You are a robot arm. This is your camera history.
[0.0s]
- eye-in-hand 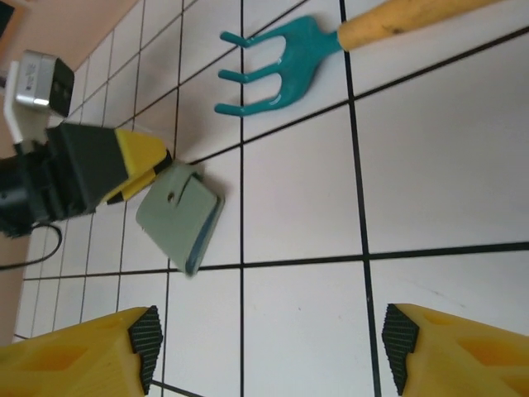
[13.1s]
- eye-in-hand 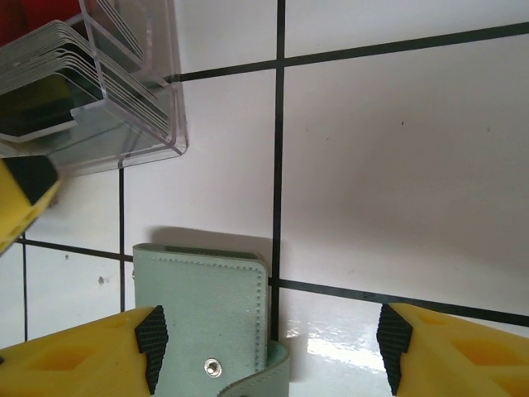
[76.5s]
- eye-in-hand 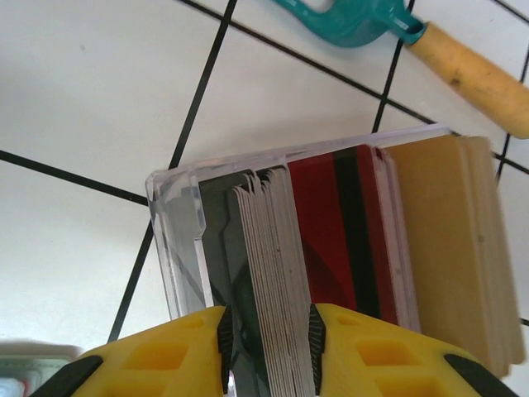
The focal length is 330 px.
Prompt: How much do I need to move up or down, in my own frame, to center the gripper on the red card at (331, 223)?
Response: 1.3 cm up

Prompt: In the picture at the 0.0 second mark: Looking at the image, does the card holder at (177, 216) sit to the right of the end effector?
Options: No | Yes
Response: No

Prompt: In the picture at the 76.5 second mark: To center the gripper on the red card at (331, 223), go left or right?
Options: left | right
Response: right

